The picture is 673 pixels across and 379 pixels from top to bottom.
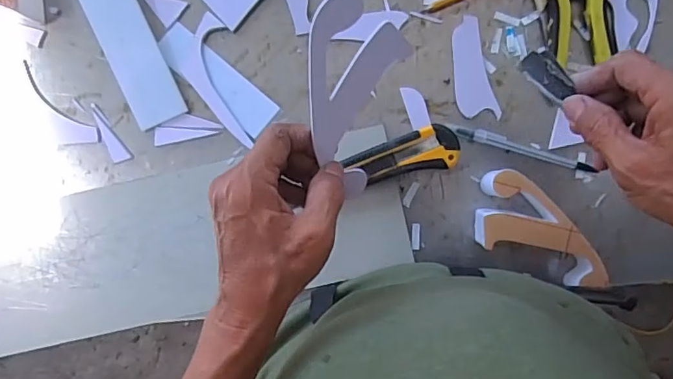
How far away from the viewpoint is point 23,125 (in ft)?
1.676

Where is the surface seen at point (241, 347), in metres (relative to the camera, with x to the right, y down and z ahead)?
(-0.056, 0.094, 0.314)

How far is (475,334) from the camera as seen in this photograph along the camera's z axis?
29.4 cm

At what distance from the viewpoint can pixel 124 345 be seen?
51.29 inches

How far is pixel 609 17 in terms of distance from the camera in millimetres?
467

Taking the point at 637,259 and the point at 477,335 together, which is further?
the point at 637,259

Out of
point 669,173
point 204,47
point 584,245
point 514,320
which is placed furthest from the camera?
point 204,47

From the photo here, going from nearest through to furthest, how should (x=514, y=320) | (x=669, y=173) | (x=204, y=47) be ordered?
1. (x=669, y=173)
2. (x=514, y=320)
3. (x=204, y=47)

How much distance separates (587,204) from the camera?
480mm

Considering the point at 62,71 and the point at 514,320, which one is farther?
the point at 62,71

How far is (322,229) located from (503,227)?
205 millimetres

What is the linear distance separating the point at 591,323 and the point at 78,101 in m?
0.498

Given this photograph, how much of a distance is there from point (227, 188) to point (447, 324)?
0.512 ft

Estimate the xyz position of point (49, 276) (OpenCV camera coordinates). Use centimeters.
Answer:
(-27.6, 8.4, 51.7)

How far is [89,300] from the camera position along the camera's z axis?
0.515m

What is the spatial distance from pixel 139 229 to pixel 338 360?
0.284 metres

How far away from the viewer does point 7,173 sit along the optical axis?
514 mm

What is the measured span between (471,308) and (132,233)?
342 mm

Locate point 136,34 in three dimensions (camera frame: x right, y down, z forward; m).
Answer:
(-0.190, -0.147, 0.500)

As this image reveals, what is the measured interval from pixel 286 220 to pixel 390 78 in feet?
0.748

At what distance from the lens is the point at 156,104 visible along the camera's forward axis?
1.656 feet

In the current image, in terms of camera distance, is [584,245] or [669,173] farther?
[584,245]

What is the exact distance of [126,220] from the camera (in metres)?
0.510
